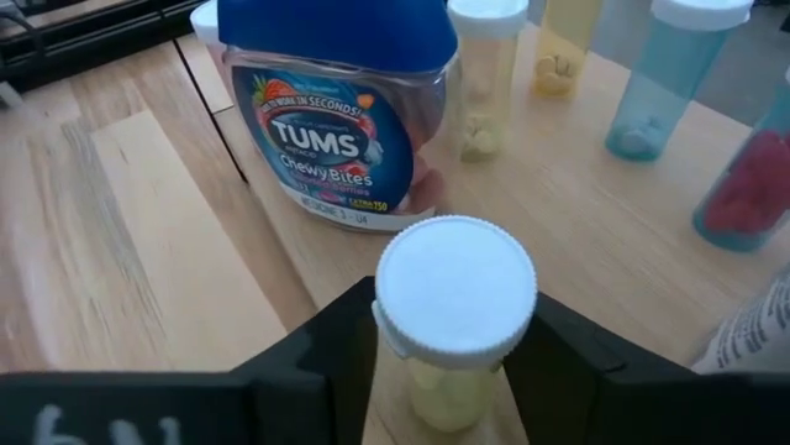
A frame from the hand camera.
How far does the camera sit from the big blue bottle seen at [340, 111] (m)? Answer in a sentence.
The big blue bottle seen at [340, 111] lies at roughly 0.108 metres from the camera.
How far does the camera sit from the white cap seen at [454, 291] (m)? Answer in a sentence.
The white cap seen at [454, 291] lies at roughly 0.071 metres from the camera.
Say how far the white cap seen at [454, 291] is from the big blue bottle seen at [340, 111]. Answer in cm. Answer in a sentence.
The direct distance between the white cap seen at [454, 291] and the big blue bottle seen at [340, 111] works out to 6.2 centimetres.
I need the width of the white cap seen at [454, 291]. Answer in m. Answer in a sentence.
The real-world width of the white cap seen at [454, 291] is close to 0.028 metres.
